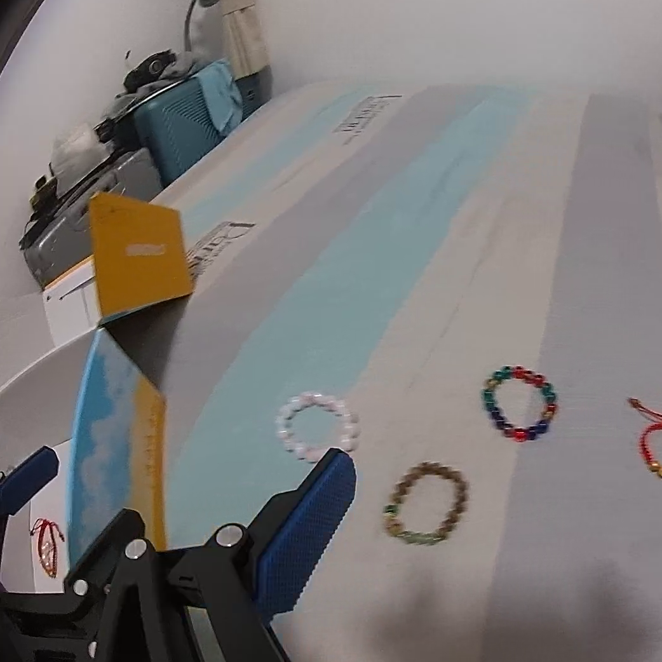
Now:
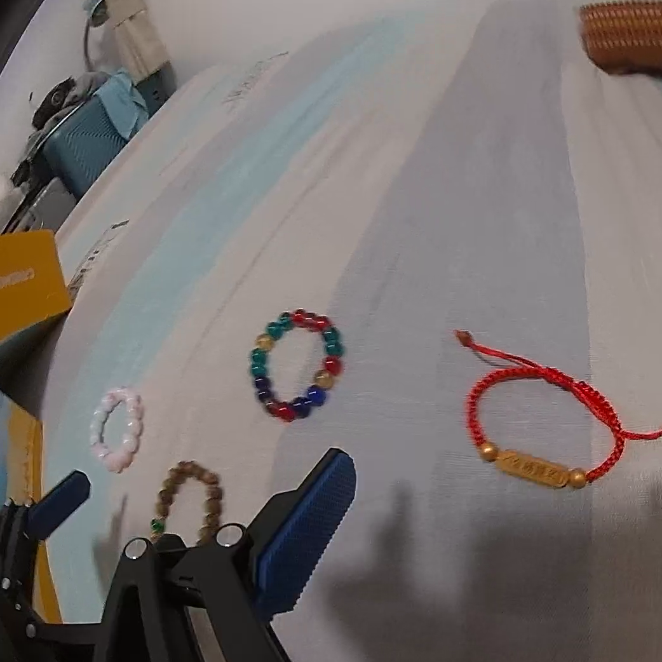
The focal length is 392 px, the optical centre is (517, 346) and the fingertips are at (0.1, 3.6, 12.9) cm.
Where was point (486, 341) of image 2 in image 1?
[645, 405]
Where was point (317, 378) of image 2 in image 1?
[544, 416]
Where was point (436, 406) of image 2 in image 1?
[624, 441]
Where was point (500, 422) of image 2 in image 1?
[659, 453]
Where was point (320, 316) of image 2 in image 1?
[536, 374]
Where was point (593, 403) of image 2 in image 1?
out of view
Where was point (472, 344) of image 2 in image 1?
[639, 406]
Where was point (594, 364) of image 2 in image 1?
out of view
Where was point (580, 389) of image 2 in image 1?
out of view
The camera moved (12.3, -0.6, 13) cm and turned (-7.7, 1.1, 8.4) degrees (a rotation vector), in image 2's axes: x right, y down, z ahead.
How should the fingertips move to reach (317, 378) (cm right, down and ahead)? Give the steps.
Match in image 1: (544, 416)
Lens distortion: too large to triangulate
Depth by eye: about 17.9 cm
Right of the camera: about -10.1 cm
Down from the camera: about 1.7 cm
From the fingertips = (right, down, depth) - fingertips = (-10.1, 1.7, 17.9) - (0.1, 3.6, 12.9) = (-10.2, -1.9, 5.0) cm
Would the fingertips close on that exact spot? no
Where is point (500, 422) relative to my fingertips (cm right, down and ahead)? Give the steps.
Match in image 1: (659, 453)
Lens distortion: too large to triangulate
Depth by eye: about 17.0 cm
Right of the camera = (x - centre x) * depth / focal length = (500 - 517) * 17.0 / 392 = -0.7 cm
Down from the camera = (y - centre y) * depth / focal length = (422 - 346) * 17.0 / 392 = 3.3 cm
From the fingertips = (right, down, depth) - fingertips = (-0.7, 3.3, 17.0) - (0.1, 3.6, 12.9) = (-0.8, -0.3, 4.1) cm
Would the fingertips close on that exact spot? no
